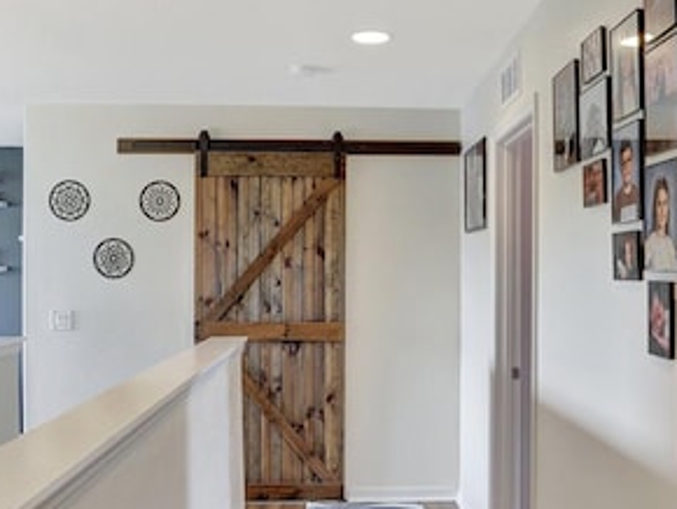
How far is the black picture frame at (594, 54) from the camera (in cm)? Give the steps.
Edges: (592, 30), (593, 80)
Physical size ≈ 13.9 cm
Size in the image = √((593 − 592)² + (80 − 30)²) = 50 px
Focal length ≈ 770 px
Depth = focal length × physical size / size in the image = 770 × 13.9 / 50 = 214.1 cm
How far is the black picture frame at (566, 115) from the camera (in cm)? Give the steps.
Edges: (564, 64), (564, 169)
Physical size ≈ 33.2 cm
Size in the image = 169 − 64 = 105 px
Depth = focal length × physical size / size in the image = 770 × 33.2 / 105 = 243.5 cm
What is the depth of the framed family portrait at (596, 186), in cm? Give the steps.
Edges: (594, 159), (595, 207)
Physical size ≈ 13.2 cm
Size in the image = √((595 − 594)² + (207 − 159)²) = 48 px
Depth = focal length × physical size / size in the image = 770 × 13.2 / 48 = 211.8 cm
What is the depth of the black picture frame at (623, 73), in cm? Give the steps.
Edges: (625, 15), (625, 119)
Physical size ≈ 25.7 cm
Size in the image = 119 − 15 = 104 px
Depth = focal length × physical size / size in the image = 770 × 25.7 / 104 = 190.3 cm
